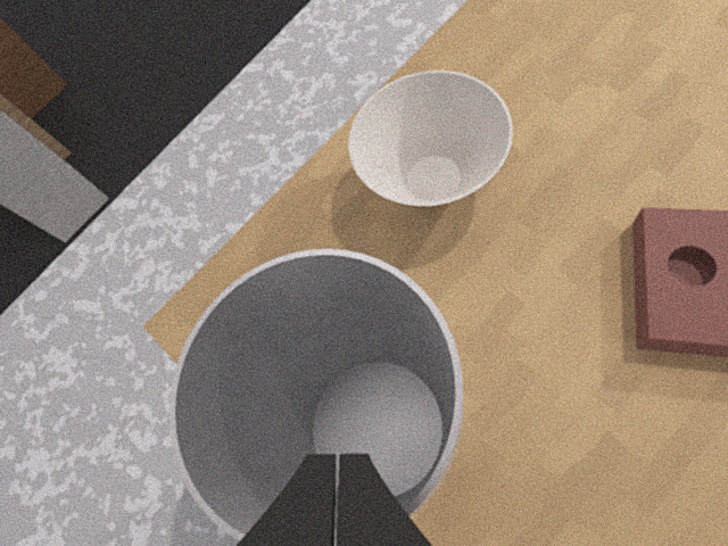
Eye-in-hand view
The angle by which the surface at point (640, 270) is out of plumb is 2°.
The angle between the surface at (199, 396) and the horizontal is 90°.
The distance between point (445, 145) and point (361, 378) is 5.9in.
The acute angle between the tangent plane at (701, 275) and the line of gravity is 89°.
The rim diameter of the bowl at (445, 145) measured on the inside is 3.3in.
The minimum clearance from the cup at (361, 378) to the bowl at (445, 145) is 2.5in.
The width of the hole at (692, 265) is 0.8in.
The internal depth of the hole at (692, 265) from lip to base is 0.4in.
